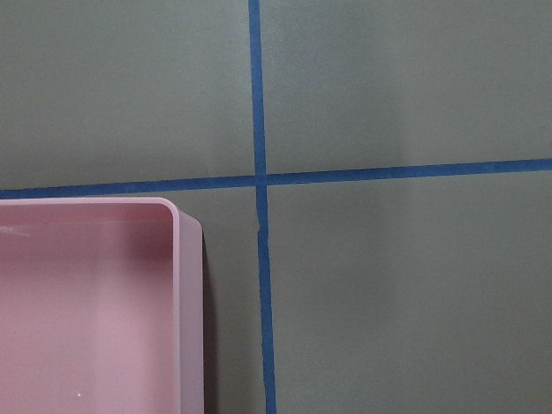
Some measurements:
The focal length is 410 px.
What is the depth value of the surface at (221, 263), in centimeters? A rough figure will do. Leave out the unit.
37
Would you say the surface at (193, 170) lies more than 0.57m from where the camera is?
No.
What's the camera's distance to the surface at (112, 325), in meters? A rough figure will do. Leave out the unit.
0.37
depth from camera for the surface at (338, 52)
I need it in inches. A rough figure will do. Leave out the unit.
15
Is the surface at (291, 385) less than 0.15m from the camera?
No.
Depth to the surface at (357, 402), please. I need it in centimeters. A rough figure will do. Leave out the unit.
36
